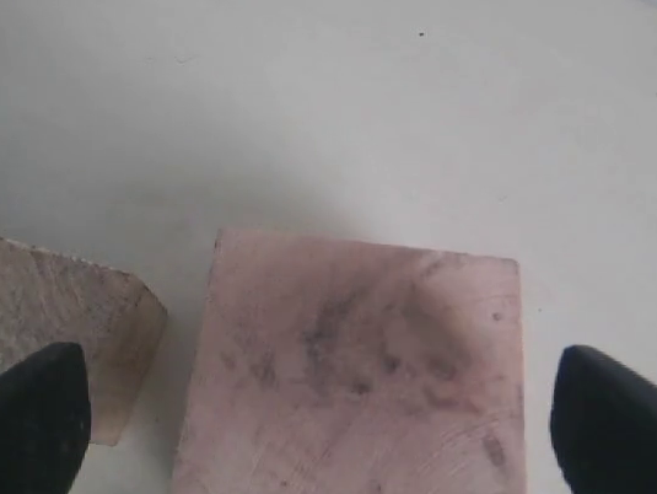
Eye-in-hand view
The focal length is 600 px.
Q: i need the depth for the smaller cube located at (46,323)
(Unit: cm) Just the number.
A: 18.0
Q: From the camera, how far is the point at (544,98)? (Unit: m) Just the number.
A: 0.273
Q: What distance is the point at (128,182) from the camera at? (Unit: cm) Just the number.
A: 25.0
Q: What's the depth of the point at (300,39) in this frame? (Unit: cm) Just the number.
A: 27.9
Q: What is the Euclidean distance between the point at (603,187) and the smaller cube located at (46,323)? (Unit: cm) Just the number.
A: 22.0
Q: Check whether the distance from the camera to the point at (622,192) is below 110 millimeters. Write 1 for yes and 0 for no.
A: 0
